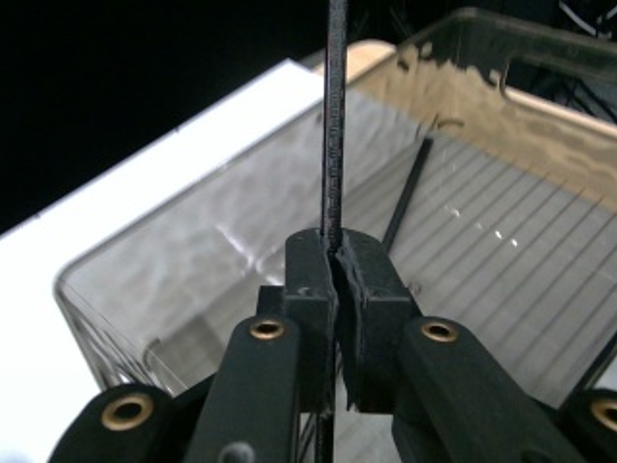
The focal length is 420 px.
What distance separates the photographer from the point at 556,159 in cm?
25.2

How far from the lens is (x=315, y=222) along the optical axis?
26.1 centimetres

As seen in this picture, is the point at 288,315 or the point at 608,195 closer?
the point at 288,315

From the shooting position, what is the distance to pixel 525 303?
0.677 ft

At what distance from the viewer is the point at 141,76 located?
586 mm

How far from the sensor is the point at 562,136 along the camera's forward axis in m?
0.246

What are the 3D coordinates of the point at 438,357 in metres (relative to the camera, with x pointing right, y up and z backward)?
(0.019, -0.019, -0.064)

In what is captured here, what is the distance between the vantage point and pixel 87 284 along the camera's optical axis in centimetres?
16.9

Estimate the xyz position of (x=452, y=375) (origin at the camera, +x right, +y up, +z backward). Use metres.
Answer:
(0.020, -0.020, -0.060)

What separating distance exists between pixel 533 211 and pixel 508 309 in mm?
67

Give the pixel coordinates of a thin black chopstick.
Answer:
(334,116)

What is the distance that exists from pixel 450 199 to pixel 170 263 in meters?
0.164

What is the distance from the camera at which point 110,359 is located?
151mm

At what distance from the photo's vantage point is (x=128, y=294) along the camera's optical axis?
0.624ft

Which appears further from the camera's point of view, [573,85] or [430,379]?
[573,85]

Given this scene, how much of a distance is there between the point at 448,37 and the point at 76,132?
0.502 m

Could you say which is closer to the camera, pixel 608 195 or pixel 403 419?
pixel 403 419

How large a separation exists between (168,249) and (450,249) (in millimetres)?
147
